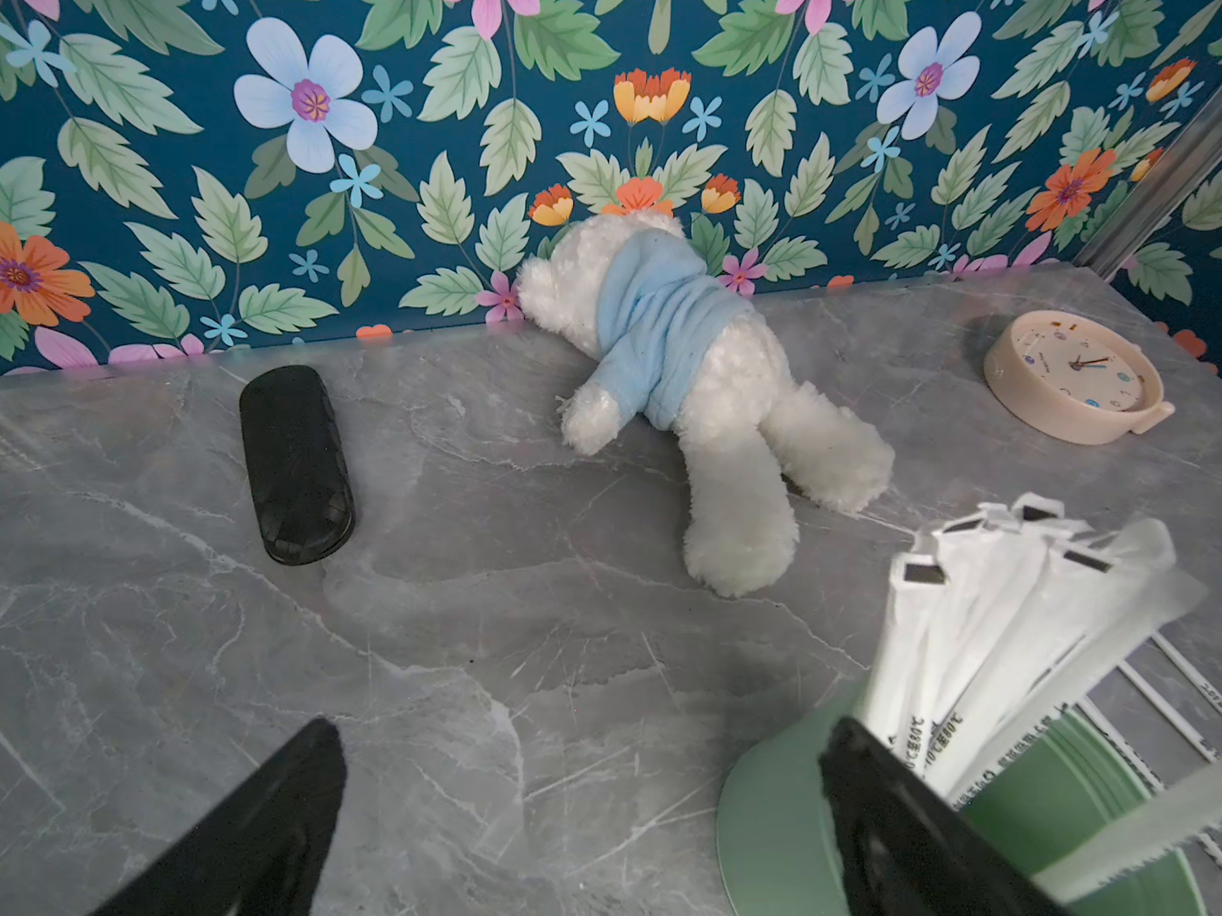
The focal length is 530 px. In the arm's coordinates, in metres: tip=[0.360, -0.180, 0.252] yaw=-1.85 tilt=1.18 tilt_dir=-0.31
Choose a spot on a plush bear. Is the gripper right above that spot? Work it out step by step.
Plush bear: pixel (678, 340)
Spot straight below the gripper: (560, 865)
Gap right in the image ~ 0.069 m
Gap up in the image ~ 0.265 m
Image right, in the arm's axes = (cos(yaw), sin(yaw)) = (cos(-1.85), sin(-1.85)) = (-0.276, -0.961)
Image up, in the arm's axes = (-sin(yaw), cos(yaw)) = (0.961, -0.276)
Move = gap right * image right + gap up * image up = 0.069 * (-0.276, -0.961) + 0.265 * (0.961, -0.276) = (0.236, -0.139) m
Target = tip + move = (0.360, -0.180) + (0.236, -0.139) = (0.596, -0.319) m
Length of the move = sqrt(0.236**2 + (-0.139)**2) = 0.274 m
Lined up (within 0.02 m)? 0.274 >= 0.02, so no
